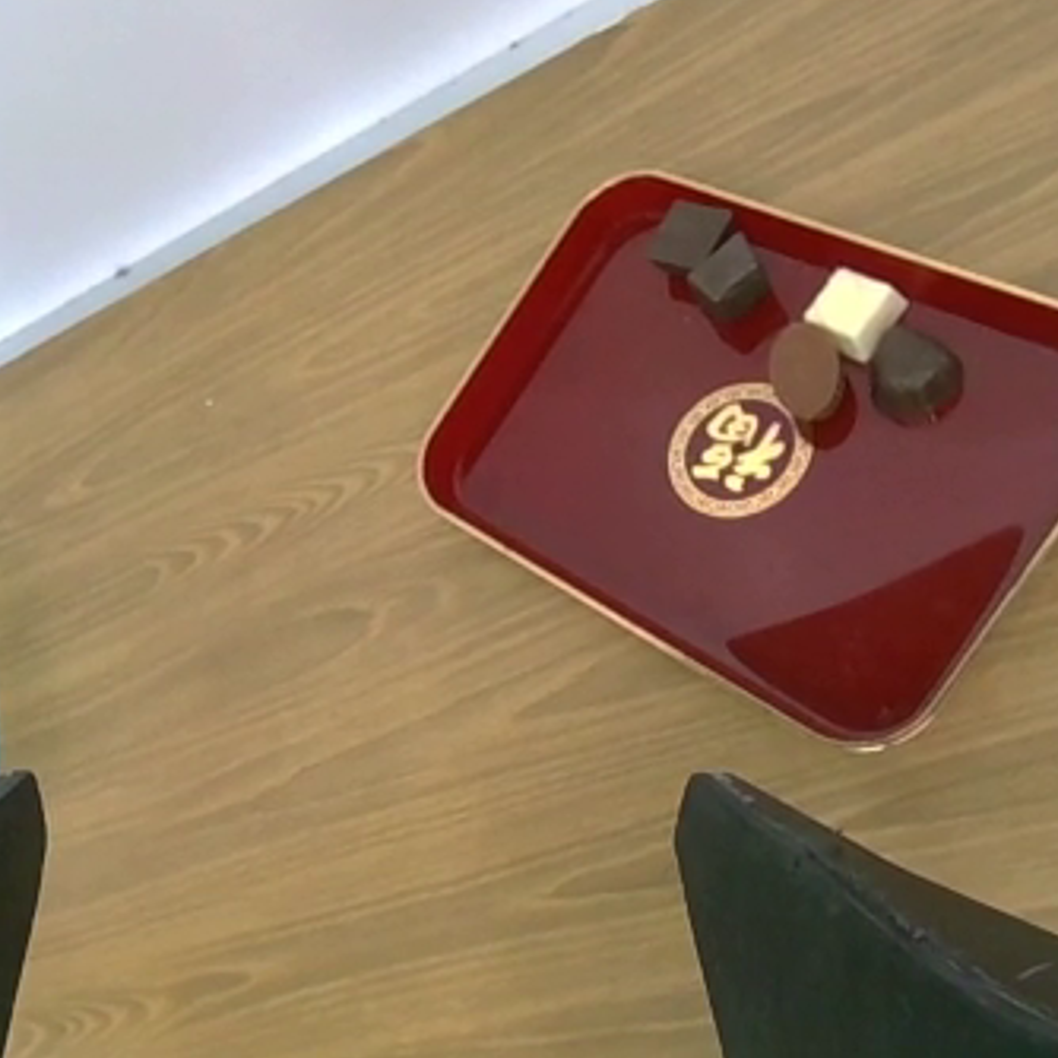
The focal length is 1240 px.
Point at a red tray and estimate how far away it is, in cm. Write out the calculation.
Position in the image: (850, 584)
Edge pixels: (651, 641), (895, 251)
Apparent size = √((895 - 651)² + (641 - 251)²) = 460 px
Actual size ≈ 15.1 cm
Depth = focal length × actual size / apparent size = 1240 × 15.1 / 460 = 40.7 cm
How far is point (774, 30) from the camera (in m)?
0.476
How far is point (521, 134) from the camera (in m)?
0.537
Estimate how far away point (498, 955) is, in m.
0.432
